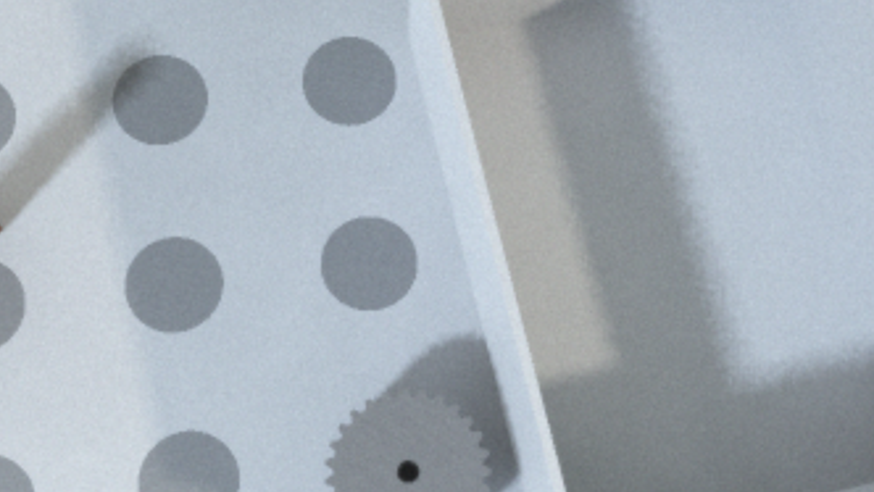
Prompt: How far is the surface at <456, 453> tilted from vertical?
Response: about 90 deg

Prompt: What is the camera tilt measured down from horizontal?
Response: about 76 deg

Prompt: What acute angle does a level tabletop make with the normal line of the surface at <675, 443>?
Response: about 90 deg

